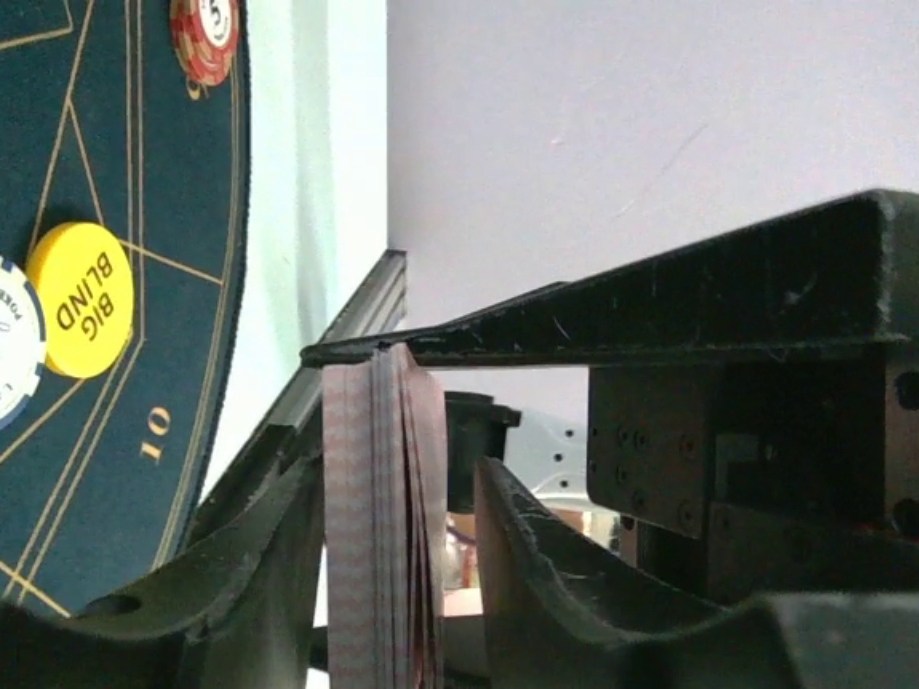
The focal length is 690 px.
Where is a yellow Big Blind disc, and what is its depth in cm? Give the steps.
Position in the image: (77, 262)
Opposite edges: (68, 223), (100, 371)
Span in the image = sqrt((100 - 68)**2 + (371 - 223)**2) = 151 px
True span ~ 5.0 cm
Distance = focal length * true span / span in the image = 690 * 5.0 / 151 = 22.8 cm
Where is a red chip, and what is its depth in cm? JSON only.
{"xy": [203, 59], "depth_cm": 27.5}
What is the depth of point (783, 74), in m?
0.629
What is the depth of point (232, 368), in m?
0.367
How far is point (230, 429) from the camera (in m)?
0.376
